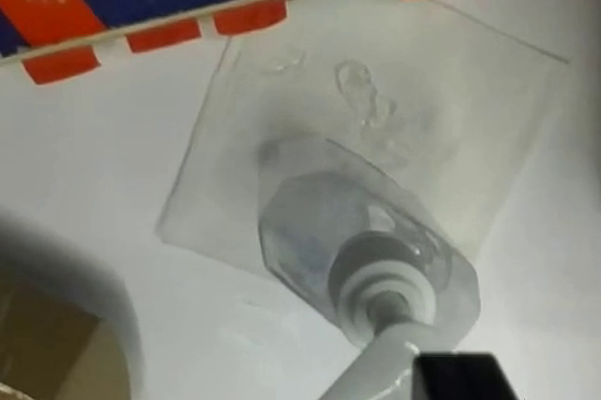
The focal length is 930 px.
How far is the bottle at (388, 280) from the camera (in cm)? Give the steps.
Actual span ≈ 5.2 cm
Opposite edges: (297, 294), (473, 268)
Span in the image = √((473 - 297)² + (294 - 268)²) = 178 px
Depth = focal length · actual span / span in the image = 930 · 5.2 / 178 = 27.2 cm
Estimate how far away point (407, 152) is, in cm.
37.2
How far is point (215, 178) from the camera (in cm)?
37.2
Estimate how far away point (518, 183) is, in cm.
37.7
